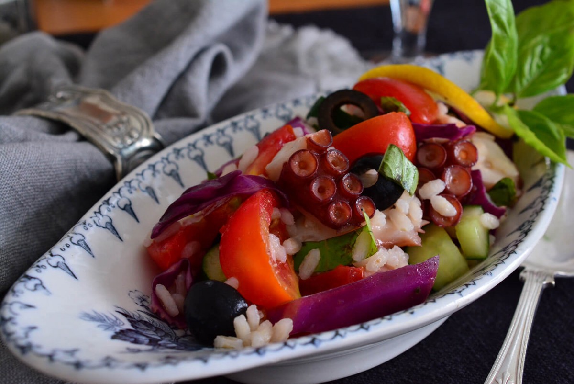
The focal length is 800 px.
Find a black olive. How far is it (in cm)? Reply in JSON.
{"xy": [212, 310], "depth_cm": 25.3}
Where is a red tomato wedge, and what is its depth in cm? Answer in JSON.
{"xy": [256, 254], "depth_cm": 25.8}
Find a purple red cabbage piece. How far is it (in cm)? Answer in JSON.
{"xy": [359, 299], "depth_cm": 25.4}
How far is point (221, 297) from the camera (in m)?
0.254
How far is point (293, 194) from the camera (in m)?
0.277
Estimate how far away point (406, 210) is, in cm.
28.2
